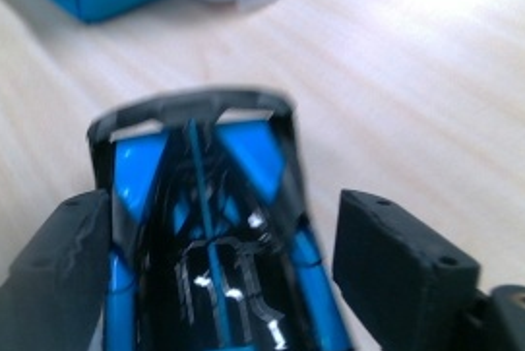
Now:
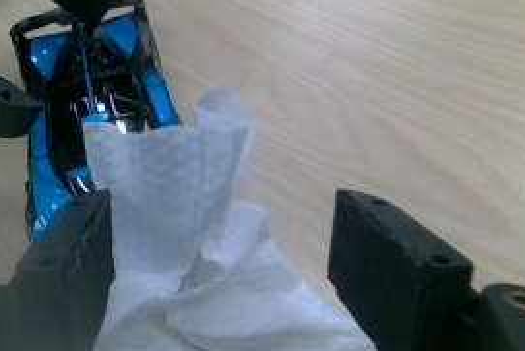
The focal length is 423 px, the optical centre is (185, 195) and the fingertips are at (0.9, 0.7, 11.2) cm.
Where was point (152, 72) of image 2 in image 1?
[303, 235]
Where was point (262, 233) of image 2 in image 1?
out of view
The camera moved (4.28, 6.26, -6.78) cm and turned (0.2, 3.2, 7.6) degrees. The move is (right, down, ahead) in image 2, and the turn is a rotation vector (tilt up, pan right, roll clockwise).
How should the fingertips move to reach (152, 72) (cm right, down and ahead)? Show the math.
In image 1: (303, 235)
Lens distortion: small
Without the rotation = (303, 235) rotated by (-0.2, -3.2, -7.6) degrees = (282, 222)
Disparity in y = 222 - 72 = 150 px
Pixels from centre = 222 - 195 = 27 px
Depth = (focal length · move down - pixels from centre · move ahead) / disparity = (423 · 6.26 - 27 · (-6.78)) / 150 = (2647.98 - (-183.06)) / 150 = 2831.04 / 150 = 18.9 cm
Right of the camera = (x - centre x) · depth / focal length = (152 - 185) · 18.9 / 423 = -1.5 cm
Down from the camera = (y - centre y) · depth / focal length = (72 - 195) · 18.9 / 423 = -5.5 cm
Offset = (right, down, depth) - fingertips = (-1.5, -5.5, 18.9) - (0.9, 0.7, 11.2) = (-2.4, -6.2, 7.7) cm
Between the fingers? no
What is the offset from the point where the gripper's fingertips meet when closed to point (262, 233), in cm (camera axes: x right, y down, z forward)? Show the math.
In image 1: out of view, so can't triangulate
Estimated depth ≈ 15.2 cm
Right of the camera = (x - centre x) · depth / focal length = (262 - 185) · 15.2 / 423 = 2.8 cm
Down from the camera = (y - centre y) · depth / focal length = (233 - 195) · 15.2 / 423 = 1.4 cm
Offset = (right, down, depth) - fingertips = (2.8, 1.4, 15.2) - (0.9, 0.7, 11.2) = (1.9, 0.7, 4.0) cm
Between the fingers? no
